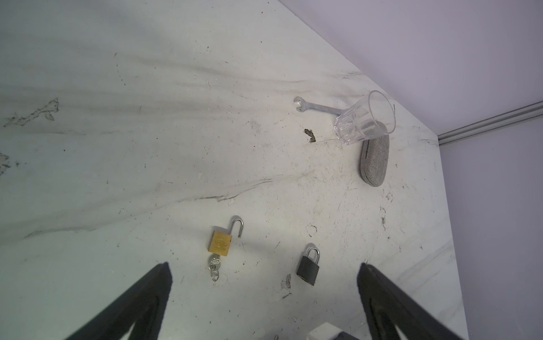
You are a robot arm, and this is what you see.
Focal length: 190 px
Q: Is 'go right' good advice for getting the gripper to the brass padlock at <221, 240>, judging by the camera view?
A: no
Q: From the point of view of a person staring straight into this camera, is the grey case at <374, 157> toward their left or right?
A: left
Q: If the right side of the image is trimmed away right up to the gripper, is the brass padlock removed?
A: no
